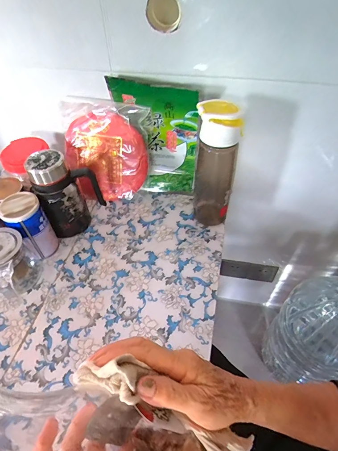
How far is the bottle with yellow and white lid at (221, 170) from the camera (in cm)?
53.9
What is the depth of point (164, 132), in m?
0.583
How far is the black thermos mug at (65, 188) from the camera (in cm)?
56.1
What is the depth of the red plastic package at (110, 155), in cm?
61.9
